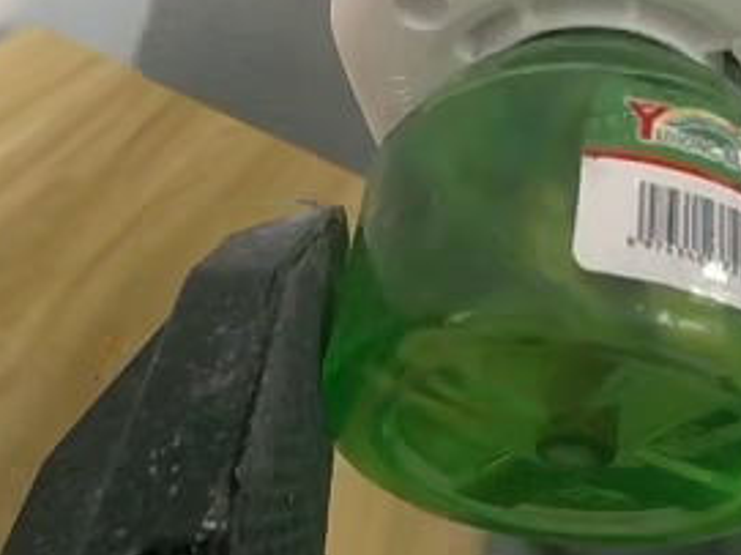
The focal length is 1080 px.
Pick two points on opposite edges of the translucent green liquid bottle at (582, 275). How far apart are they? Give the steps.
Actual span ≈ 4.5 cm
Edges: (582, 34), (582, 539)
Apparent span = 539 − 34 = 505 px
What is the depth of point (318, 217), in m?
0.091
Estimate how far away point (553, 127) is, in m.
0.084
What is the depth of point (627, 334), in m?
0.076
